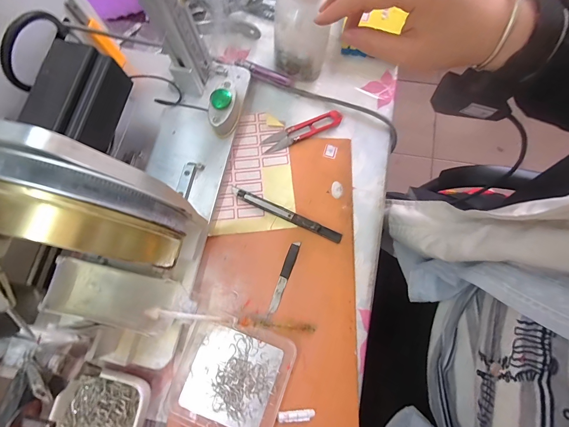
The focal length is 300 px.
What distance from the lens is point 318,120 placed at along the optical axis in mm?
367

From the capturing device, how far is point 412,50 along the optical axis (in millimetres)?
241

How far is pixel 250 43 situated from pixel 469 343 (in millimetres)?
437

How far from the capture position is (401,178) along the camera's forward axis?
3.397 ft

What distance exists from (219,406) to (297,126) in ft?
1.04

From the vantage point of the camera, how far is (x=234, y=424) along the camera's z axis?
0.29 meters

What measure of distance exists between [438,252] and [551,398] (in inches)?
5.37

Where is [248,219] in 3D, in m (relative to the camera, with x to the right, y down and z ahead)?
(-0.042, 0.007, 0.342)

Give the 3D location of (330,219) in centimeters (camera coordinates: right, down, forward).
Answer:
(5.1, 0.7, 33.9)

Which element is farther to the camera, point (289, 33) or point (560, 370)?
point (289, 33)

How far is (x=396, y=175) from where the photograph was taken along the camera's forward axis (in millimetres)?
1036

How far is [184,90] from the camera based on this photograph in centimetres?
36.0

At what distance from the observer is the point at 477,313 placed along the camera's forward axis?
29.1 cm

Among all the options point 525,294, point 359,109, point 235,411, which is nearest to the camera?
point 525,294

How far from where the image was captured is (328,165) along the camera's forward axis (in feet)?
1.17

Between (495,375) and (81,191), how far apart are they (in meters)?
0.31

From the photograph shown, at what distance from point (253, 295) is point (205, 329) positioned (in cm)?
6.1

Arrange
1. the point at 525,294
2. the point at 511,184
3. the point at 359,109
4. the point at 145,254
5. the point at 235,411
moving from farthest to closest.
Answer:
the point at 511,184 > the point at 359,109 > the point at 235,411 > the point at 525,294 > the point at 145,254

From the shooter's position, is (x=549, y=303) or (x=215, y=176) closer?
(x=549, y=303)

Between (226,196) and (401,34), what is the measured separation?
0.754ft

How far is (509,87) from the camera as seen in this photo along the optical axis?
263mm

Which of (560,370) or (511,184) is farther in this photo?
(511,184)

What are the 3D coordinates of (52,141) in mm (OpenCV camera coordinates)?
(-114, -35, 148)
